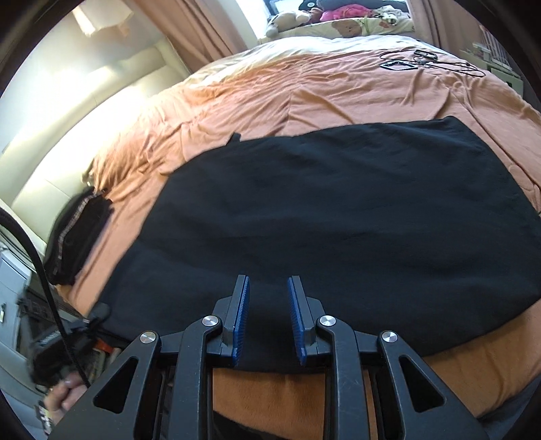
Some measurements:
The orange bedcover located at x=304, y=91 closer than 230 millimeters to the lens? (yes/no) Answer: No
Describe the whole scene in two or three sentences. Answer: A large dark cloth is spread over a bed with a peach-orange cover, and gripper fingers reach in from the bottom of the view. A second robot arm is at the lower left, near a corner of the cloth. A pair of glasses lies farther back on the bed, and a black item sits at the left.
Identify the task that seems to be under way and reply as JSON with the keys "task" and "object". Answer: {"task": "spreading out or folding", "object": "dark cloth"}
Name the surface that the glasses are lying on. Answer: A bed
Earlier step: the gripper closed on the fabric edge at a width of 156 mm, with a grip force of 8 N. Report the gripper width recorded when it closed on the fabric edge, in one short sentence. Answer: The recorded gripper width was 156 mm.
